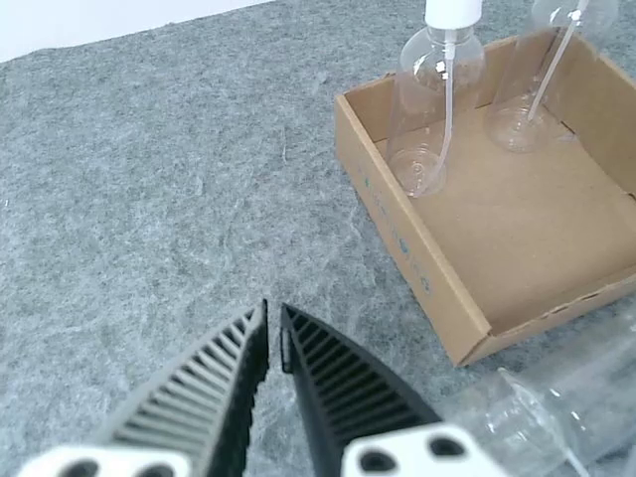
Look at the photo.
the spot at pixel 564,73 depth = 0.282 m
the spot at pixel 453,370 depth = 0.249 m
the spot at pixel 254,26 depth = 0.378 m
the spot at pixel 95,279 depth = 0.281 m
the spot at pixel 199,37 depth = 0.373 m
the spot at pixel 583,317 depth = 0.243 m
